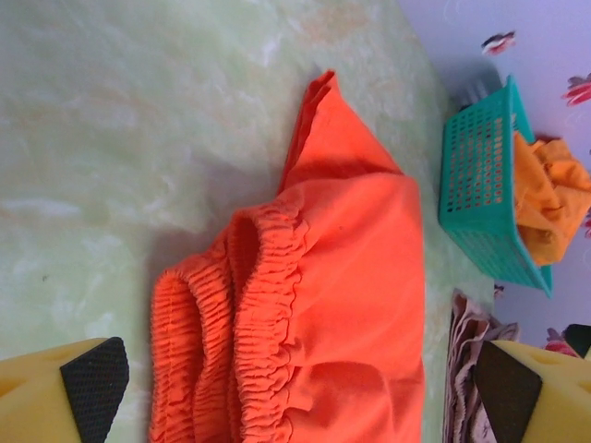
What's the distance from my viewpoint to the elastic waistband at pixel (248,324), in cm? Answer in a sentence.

The scene depth at the elastic waistband at pixel (248,324) is 19.1 cm.

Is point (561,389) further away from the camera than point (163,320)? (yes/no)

No

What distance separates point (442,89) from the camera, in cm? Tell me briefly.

The camera sees point (442,89) at a depth of 61.3 cm.

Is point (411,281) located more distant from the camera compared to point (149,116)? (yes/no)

Yes

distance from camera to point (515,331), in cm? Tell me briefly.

The distance between the lens and point (515,331) is 63.1 cm.

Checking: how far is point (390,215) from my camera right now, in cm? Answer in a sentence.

Relative to the camera, point (390,215) sits at a depth of 30.9 cm.

